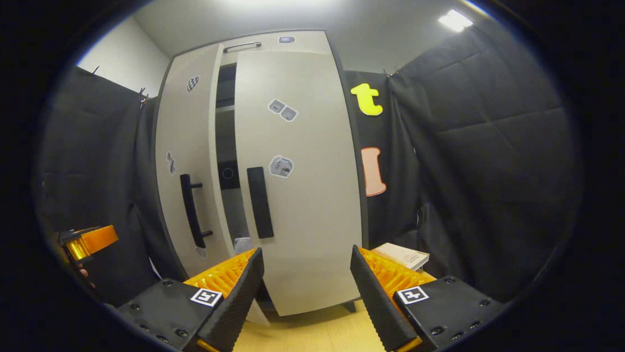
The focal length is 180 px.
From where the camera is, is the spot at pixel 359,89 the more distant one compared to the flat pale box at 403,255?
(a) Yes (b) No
a
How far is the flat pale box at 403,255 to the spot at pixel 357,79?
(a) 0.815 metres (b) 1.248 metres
b
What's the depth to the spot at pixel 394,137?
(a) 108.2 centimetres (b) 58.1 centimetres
a
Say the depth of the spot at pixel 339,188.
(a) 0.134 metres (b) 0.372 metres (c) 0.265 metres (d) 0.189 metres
b
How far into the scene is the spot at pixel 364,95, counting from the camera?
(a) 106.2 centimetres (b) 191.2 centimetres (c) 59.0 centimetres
a
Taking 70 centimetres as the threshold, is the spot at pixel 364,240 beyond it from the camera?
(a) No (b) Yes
a
